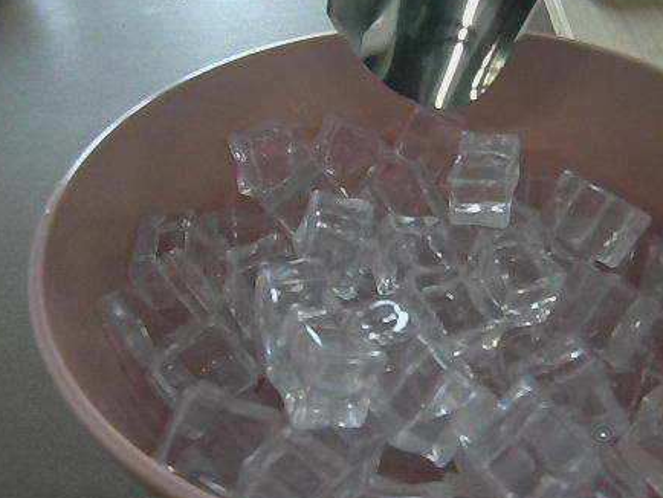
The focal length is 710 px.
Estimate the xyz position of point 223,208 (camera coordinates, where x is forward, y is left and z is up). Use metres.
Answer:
(0.246, 0.037, 0.014)

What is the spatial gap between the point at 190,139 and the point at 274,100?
1.32 inches

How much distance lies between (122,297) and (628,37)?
34.7cm

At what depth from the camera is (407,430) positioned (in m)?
0.20

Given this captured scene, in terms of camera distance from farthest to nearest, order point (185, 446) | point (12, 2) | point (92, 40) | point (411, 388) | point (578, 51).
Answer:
1. point (12, 2)
2. point (92, 40)
3. point (578, 51)
4. point (411, 388)
5. point (185, 446)

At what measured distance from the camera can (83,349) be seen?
0.601 feet

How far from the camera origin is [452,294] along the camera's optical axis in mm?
249

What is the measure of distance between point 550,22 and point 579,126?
26.7 cm

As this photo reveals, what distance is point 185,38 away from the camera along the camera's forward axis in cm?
49.1

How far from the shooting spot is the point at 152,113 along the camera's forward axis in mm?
223

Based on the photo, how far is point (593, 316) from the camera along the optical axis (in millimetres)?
205

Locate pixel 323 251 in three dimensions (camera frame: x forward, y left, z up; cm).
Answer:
(23.9, 0.3, -0.1)

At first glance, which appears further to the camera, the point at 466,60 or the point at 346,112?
the point at 346,112

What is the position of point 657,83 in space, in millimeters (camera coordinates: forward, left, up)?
(218, -102, 52)

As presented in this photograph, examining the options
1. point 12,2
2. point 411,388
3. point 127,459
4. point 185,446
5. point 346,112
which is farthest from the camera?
point 12,2

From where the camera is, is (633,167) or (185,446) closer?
(185,446)

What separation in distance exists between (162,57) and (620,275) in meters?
0.35

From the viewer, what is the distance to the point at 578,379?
189 mm

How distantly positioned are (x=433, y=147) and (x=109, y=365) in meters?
0.14

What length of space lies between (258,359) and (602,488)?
0.342 ft

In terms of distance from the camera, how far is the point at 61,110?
0.42 m

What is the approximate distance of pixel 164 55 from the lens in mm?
472

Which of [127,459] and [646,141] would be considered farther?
[646,141]
